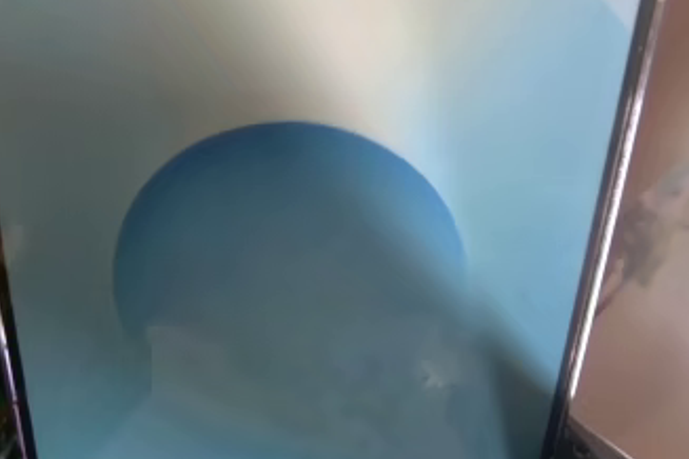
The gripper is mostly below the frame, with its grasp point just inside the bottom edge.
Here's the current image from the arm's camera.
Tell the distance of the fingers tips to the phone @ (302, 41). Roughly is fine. The distance separating the phone @ (302, 41) from the fingertips is 57 millimetres.
